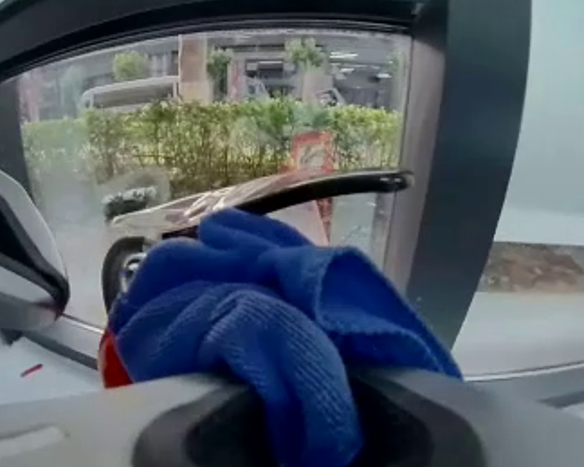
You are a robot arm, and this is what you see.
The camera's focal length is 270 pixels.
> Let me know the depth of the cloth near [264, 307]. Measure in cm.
6.8
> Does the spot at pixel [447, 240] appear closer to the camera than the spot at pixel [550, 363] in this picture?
yes
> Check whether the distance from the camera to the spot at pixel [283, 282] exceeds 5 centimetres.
yes
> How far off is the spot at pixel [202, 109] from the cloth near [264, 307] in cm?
37.3
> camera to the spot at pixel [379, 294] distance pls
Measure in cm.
7.2
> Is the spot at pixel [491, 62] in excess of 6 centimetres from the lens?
yes
